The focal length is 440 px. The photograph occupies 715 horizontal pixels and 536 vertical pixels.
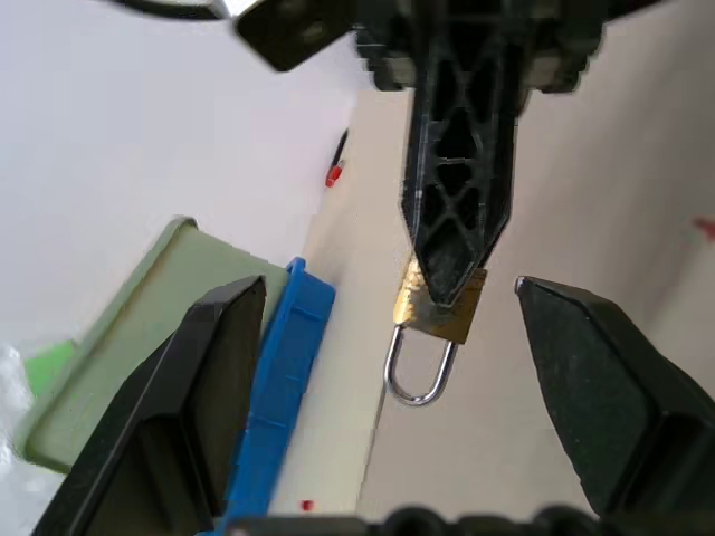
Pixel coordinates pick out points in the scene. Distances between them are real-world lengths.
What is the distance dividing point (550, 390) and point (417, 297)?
0.132ft

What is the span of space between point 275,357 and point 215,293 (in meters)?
0.348

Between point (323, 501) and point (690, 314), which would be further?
point (323, 501)

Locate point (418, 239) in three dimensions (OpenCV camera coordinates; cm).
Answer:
(1.4, -0.7, 10.5)

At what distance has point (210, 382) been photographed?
6.7 centimetres

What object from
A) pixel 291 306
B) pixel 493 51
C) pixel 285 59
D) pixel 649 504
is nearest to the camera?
pixel 649 504

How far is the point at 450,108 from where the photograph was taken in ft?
0.325

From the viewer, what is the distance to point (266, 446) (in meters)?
0.400

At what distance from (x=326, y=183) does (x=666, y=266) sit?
67.9 centimetres

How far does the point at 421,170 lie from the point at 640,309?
0.122 m

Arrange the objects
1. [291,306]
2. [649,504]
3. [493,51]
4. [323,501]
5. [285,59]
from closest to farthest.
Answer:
[649,504] → [493,51] → [285,59] → [323,501] → [291,306]

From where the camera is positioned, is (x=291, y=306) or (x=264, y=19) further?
(x=291, y=306)

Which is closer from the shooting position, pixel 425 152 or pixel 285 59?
pixel 425 152

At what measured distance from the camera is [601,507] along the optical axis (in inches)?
2.77

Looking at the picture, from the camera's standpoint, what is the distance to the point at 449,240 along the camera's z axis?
10.7cm

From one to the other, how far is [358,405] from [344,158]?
22.36 inches

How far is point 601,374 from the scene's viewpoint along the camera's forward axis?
0.071 m

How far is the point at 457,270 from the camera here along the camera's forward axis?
0.352 feet

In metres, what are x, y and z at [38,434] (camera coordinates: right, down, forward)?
(-0.278, 0.144, 0.380)

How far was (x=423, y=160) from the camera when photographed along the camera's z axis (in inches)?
3.94

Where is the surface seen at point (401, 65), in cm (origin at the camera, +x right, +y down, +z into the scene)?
(1.2, -5.4, 11.5)

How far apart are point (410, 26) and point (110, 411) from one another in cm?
9.9

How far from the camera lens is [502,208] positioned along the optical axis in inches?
4.04
